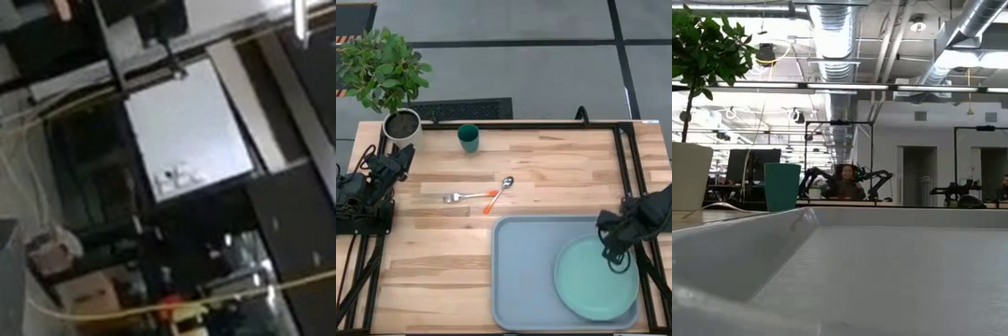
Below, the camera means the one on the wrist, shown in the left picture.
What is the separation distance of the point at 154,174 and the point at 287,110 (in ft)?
3.867

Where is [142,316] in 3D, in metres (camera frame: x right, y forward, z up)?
(-0.168, 4.737, -0.930)

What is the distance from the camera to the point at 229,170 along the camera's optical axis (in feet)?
15.775

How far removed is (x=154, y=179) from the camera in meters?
4.727

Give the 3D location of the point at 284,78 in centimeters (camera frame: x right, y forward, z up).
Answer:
(83.2, 539.7, 64.9)

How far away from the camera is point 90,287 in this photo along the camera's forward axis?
4.840m

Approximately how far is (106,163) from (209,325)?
52.57 inches

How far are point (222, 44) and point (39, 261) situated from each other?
202.8 cm

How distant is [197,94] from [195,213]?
79.5cm

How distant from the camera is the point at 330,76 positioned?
543.8 centimetres

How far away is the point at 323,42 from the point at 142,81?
1.494m

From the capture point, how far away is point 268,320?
4683mm

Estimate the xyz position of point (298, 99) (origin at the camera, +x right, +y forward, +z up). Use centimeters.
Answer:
(92.0, 535.0, 49.5)

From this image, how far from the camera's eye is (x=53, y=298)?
4.771 m

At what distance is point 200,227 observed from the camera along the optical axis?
480.6cm

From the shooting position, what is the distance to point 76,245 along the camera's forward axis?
15.921ft

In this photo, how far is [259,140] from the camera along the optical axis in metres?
5.200
